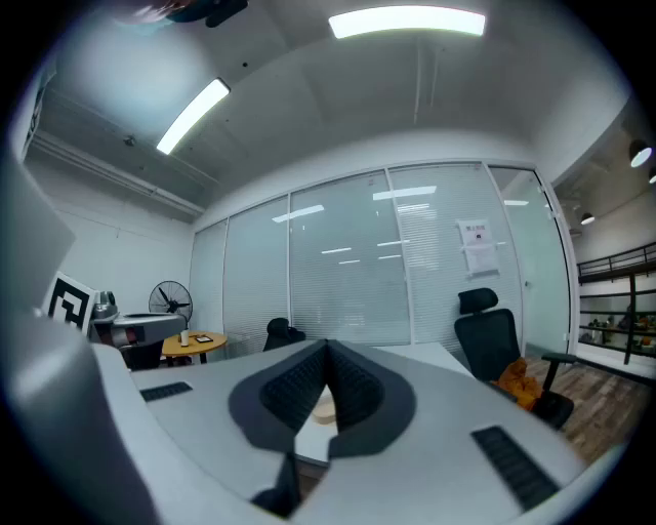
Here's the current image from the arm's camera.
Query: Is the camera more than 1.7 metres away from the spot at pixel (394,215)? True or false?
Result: false
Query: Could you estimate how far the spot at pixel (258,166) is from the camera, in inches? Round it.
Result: 81 inches
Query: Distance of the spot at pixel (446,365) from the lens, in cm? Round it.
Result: 64 centimetres
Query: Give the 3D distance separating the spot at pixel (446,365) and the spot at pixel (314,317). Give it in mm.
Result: 1070 millimetres
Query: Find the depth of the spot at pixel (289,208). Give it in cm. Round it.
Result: 167 centimetres
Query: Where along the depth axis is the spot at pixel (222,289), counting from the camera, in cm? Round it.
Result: 180 centimetres
